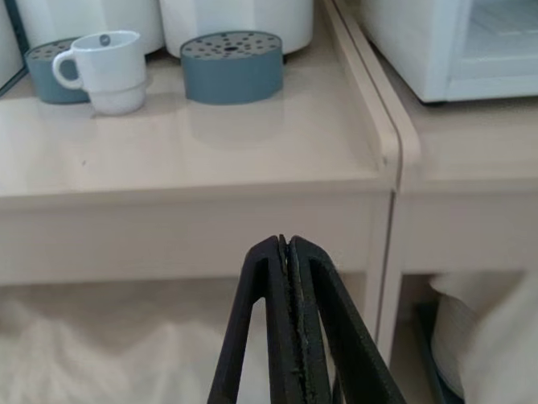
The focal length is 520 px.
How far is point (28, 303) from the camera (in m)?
0.76
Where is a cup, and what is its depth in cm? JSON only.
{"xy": [107, 70], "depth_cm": 54.5}
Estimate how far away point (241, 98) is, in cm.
57.4
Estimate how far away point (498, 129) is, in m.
0.48
